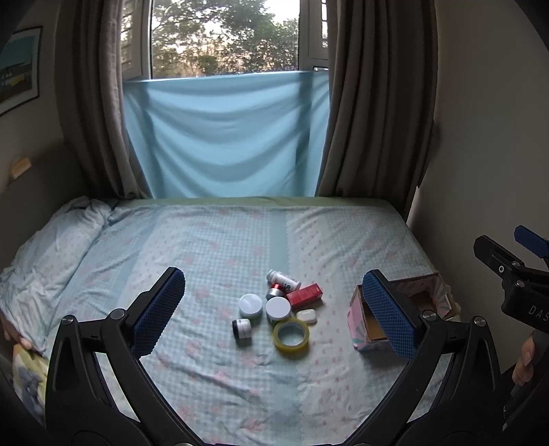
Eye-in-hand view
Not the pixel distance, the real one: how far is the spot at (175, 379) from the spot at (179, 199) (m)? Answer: 0.859
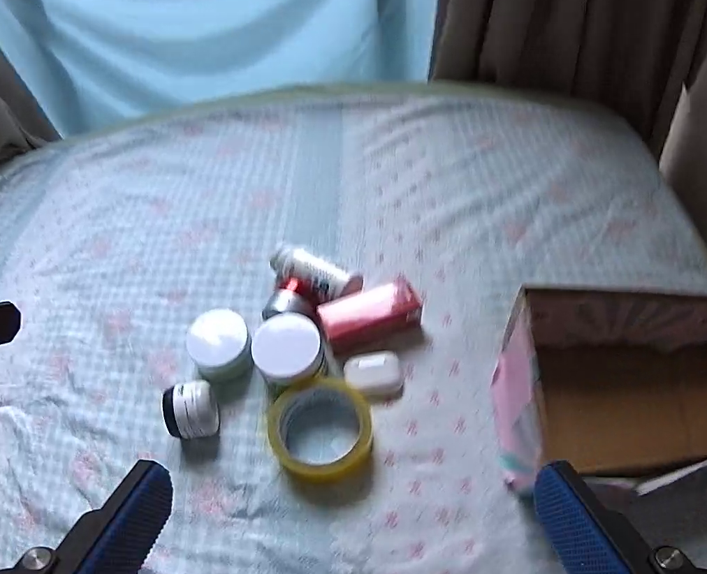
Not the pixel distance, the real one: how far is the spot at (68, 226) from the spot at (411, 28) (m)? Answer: 0.849
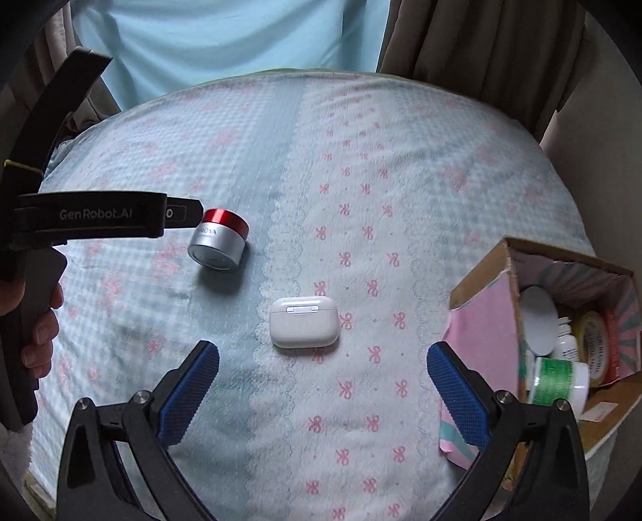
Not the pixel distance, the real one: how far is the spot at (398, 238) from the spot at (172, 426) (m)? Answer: 0.241
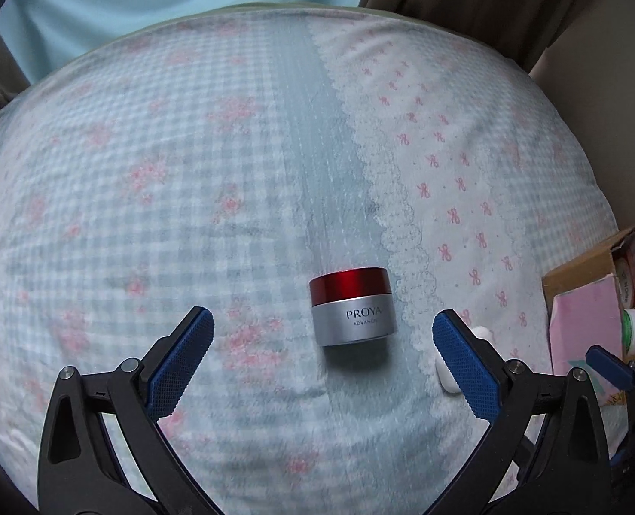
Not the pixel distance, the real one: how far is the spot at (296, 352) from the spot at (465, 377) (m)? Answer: 0.118
